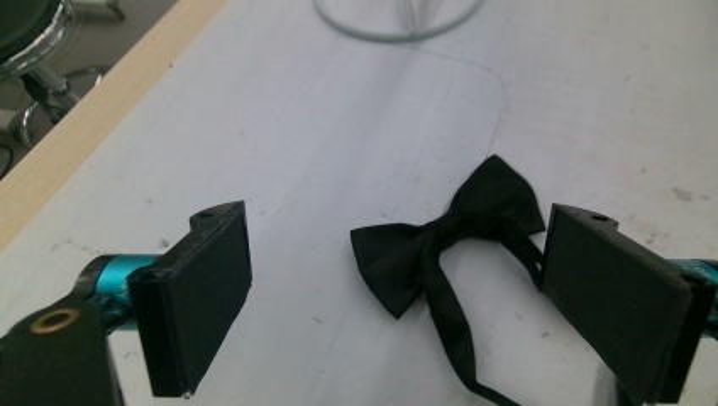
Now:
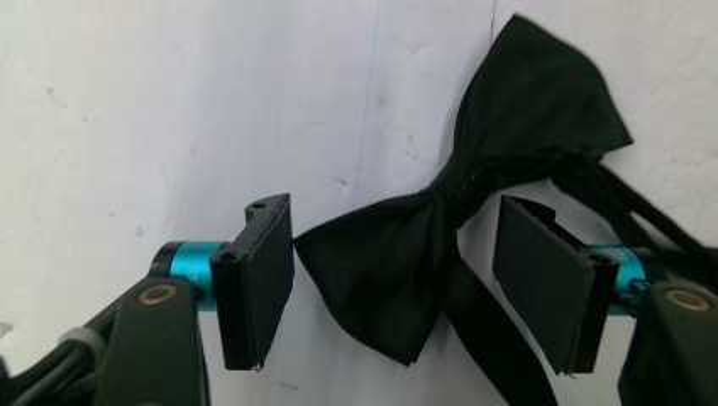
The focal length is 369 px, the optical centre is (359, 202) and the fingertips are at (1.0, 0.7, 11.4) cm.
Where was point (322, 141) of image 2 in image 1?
[379, 192]
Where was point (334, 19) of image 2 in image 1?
[403, 136]
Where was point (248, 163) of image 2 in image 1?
[333, 194]
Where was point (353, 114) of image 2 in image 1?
[399, 183]
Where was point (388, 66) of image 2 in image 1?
[425, 165]
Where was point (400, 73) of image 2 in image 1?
[430, 170]
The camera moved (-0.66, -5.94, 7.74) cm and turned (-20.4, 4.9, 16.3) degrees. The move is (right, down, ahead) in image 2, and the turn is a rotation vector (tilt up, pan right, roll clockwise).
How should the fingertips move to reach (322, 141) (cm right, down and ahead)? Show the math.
Same point in image 1: (379, 192)
Lens distortion: small
Corrected for the turn = (379, 192) rotated by (20.4, -4.9, -16.3) degrees = (324, 54)
Parallax in y = 54 − 141 = -87 px
Pixels from centre = 54 − 202 = -148 px
Depth = (focal length × move down − pixels from centre × move ahead) / parallax = (369 × (-5.94) − (-148) × 7.74) / (-87) = (-2191.86 − (-1145.52)) / (-87) = -1046.34 / (-87) = 12.0 cm
Right of the camera = (x − centre x) × depth / focal length = (322 − 359) × 12.0 / 369 = -1.2 cm
Down from the camera = (y − centre y) × depth / focal length = (141 − 202) × 12.0 / 369 = -2.0 cm
Offset = (right, down, depth) − fingertips = (-1.2, -2.0, 12.0) − (1.0, 0.7, 11.4) = (-2.2, -2.7, 0.6) cm
Between the fingers? no
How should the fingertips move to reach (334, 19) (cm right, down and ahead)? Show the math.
Same point in image 1: (403, 136)
Lens distortion: small
Corrected for the turn = (403, 136) rotated by (20.4, -4.9, -16.3) degrees = (332, -20)
Parallax in y = -20 − 19 = -39 px
Pixels from centre = -20 − 202 = -222 px
Depth = (focal length × move down − pixels from centre × move ahead) / parallax = (369 × (-5.94) − (-222) × 7.74) / (-39) = (-2191.86 − (-1718.28)) / (-39) = -473.58 / (-39) = 12.1 cm
Right of the camera = (x − centre x) × depth / focal length = (334 − 359) × 12.1 / 369 = -0.8 cm
Down from the camera = (y − centre y) × depth / focal length = (19 − 202) × 12.1 / 369 = -6.0 cm
Offset = (right, down, depth) − fingertips = (-0.8, -6.0, 12.1) − (1.0, 0.7, 11.4) = (-1.8, -6.7, 0.7) cm
Between the fingers? no
